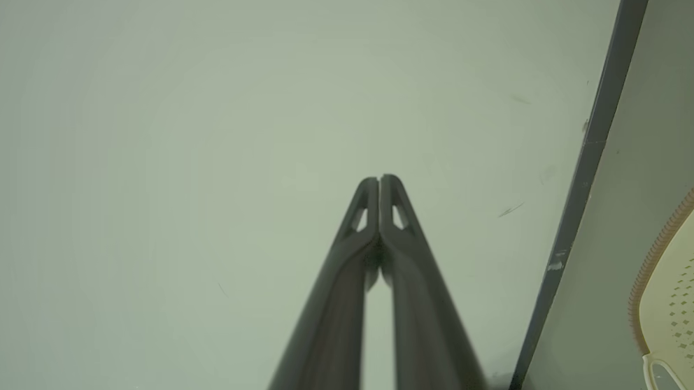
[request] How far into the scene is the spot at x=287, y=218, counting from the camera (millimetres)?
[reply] 608
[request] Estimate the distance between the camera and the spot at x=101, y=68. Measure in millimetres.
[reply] 458
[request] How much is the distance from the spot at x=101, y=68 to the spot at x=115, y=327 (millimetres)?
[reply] 515
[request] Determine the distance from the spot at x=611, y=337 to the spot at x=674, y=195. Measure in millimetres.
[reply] 313
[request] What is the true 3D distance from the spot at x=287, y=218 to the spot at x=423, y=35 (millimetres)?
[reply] 370
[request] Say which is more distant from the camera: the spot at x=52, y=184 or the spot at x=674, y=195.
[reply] spot at x=52, y=184
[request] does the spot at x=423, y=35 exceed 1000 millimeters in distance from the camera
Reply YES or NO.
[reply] NO
